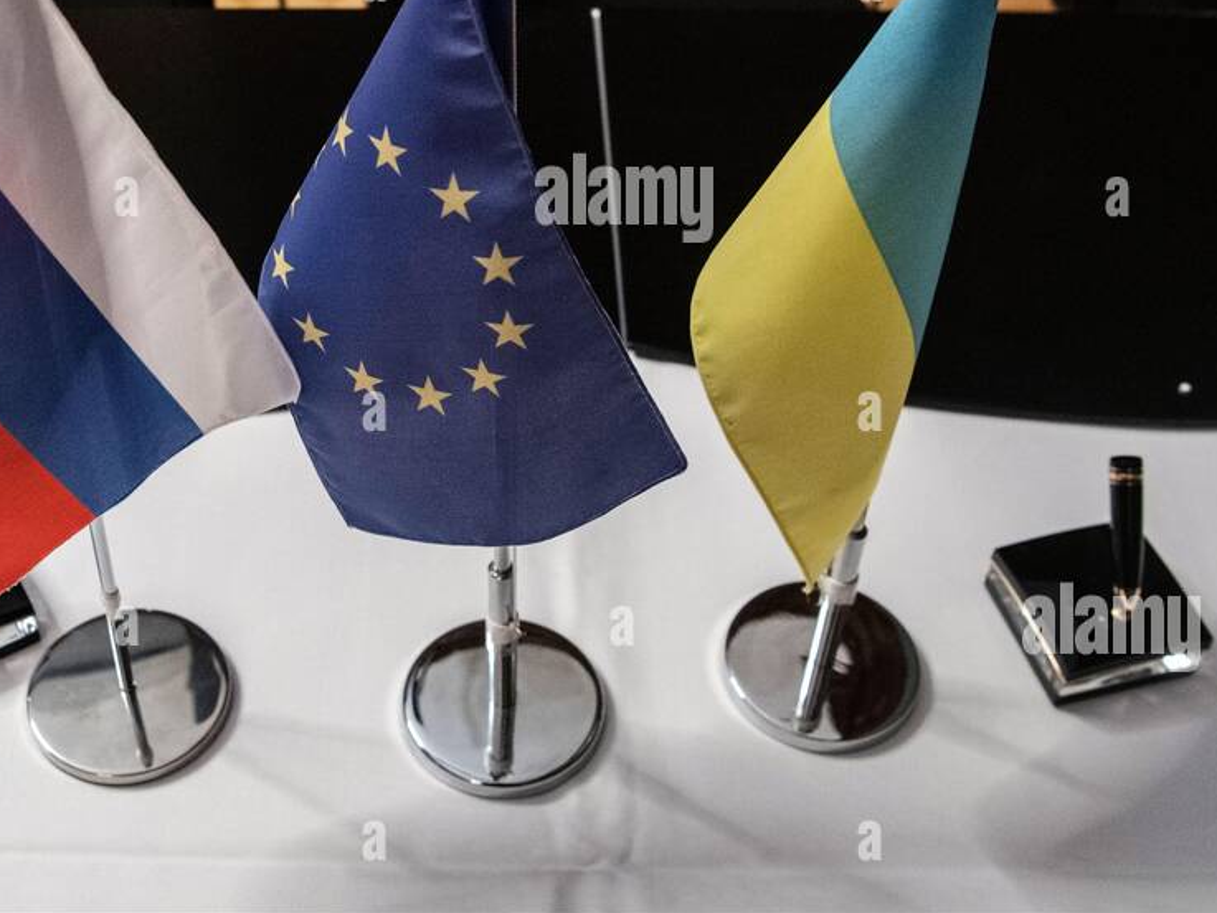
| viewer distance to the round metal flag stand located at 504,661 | 1046 mm |
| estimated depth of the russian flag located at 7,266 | 923 mm |
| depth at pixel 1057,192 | 1329 mm |
